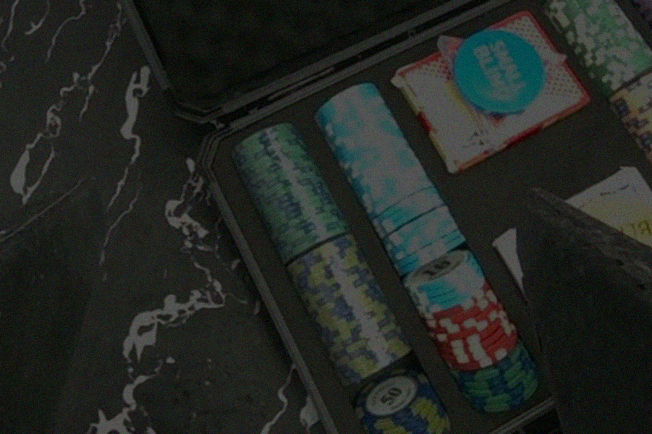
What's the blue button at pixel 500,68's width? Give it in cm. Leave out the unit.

4.9

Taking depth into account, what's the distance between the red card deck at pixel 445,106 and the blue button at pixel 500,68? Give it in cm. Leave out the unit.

3.6

